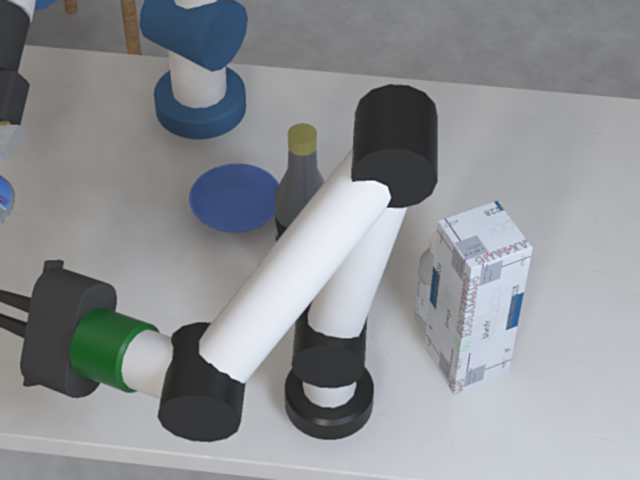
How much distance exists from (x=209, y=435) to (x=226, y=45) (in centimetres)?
60.2

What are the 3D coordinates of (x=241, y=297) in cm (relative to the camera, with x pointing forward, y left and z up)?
(113.8, 6.6, -4.9)

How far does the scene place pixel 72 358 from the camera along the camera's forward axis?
1.202 metres

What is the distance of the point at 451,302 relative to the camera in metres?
1.353

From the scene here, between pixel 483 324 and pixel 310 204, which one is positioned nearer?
pixel 310 204

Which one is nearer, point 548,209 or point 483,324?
point 483,324

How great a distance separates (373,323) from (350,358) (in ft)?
0.671

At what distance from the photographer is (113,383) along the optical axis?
1187 mm

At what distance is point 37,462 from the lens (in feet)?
7.318

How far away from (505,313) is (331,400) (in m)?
0.198

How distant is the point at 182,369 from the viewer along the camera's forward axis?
1136 millimetres

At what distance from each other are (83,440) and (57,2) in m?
1.823

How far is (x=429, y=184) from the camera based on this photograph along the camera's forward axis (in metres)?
1.107

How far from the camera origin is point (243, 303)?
44.64 inches

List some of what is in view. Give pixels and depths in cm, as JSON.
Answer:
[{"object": "bowl", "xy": [234, 197], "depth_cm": 161.6}]

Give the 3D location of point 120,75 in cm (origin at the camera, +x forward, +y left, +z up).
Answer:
(176.4, 26.2, 21.6)

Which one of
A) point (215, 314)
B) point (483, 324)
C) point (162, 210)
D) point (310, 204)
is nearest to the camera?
point (310, 204)

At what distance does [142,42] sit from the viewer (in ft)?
9.625
